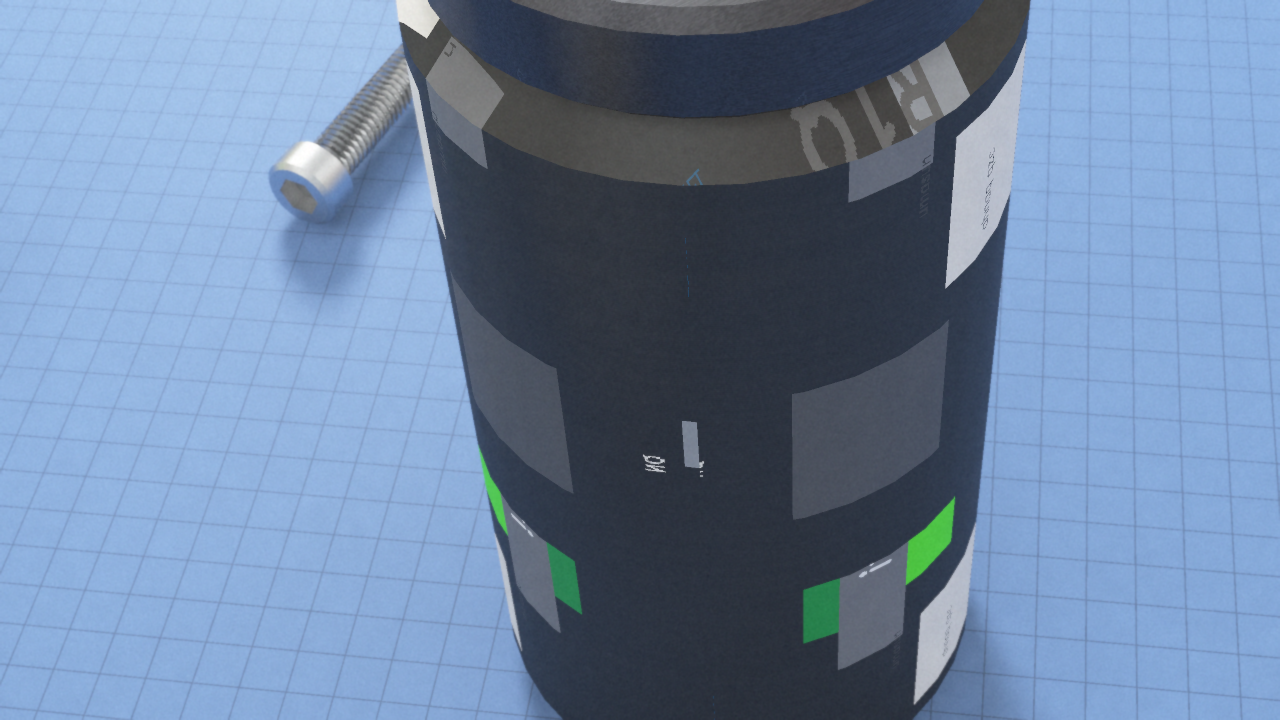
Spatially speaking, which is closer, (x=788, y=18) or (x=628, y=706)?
(x=788, y=18)

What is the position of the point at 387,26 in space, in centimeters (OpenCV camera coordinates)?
(-5.5, -7.3, 44.7)

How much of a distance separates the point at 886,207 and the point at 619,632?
0.287ft

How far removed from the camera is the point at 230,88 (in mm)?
436

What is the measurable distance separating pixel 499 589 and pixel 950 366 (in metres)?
0.114

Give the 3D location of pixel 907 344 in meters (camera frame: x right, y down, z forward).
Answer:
(0.032, -0.002, 0.247)

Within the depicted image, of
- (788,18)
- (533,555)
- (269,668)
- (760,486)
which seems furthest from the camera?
(269,668)

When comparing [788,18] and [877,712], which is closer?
[788,18]

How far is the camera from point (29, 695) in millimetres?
338

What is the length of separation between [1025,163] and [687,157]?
203 mm

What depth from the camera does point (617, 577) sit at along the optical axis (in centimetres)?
27.7

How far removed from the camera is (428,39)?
233 millimetres

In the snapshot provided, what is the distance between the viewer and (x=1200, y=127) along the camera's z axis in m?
0.411

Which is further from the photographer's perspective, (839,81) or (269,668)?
(269,668)

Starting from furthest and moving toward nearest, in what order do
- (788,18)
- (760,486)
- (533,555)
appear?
(533,555)
(760,486)
(788,18)

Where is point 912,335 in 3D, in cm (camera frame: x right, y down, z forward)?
(3.3, -0.3, 24.7)

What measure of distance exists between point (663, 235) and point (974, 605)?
0.137 meters

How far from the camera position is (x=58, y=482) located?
367 millimetres

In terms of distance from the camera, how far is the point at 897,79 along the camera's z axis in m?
0.221

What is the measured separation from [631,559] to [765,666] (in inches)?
1.14

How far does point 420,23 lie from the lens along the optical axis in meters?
0.235

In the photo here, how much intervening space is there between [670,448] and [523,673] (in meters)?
0.095

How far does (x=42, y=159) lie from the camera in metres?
0.425
